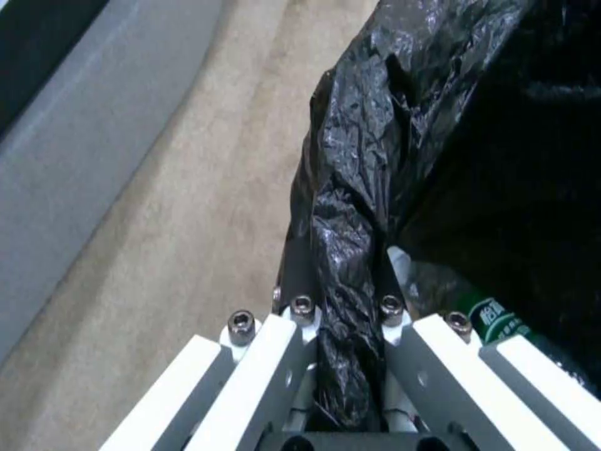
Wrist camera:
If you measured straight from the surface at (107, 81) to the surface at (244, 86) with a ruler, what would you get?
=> A straight line from the surface at (107, 81) to the surface at (244, 86) would be 27.6 cm long.
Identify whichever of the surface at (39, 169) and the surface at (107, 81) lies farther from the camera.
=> Seen from the camera, of the surface at (39, 169) and the surface at (107, 81) the further one is the surface at (107, 81).
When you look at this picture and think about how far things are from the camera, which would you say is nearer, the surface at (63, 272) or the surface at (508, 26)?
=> When the surface at (63, 272) and the surface at (508, 26) are compared by distance to the camera, the closer is the surface at (508, 26).
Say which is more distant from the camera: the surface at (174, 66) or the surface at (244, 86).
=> For the surface at (174, 66) versus the surface at (244, 86), the deeper object is the surface at (244, 86).
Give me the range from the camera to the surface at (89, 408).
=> Along the camera's viewing axis, the surface at (89, 408) is 39.2 cm out.
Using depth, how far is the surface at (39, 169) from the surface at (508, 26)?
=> The straight-line distance between the surface at (39, 169) and the surface at (508, 26) is 44.4 cm.
